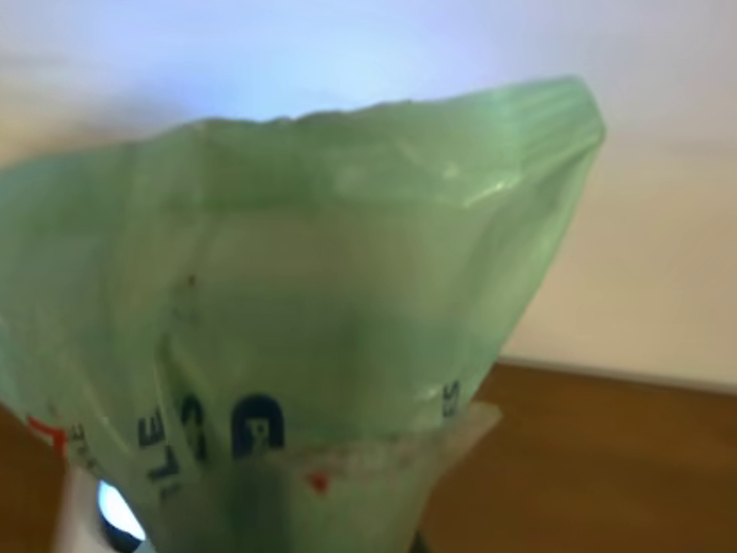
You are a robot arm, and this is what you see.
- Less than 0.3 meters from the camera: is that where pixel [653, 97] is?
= yes
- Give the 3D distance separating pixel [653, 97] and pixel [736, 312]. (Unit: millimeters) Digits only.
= 103
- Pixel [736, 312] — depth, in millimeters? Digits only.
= 223
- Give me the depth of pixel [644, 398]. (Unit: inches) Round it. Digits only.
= 10
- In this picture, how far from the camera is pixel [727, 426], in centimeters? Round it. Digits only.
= 25
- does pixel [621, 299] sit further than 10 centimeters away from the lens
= yes
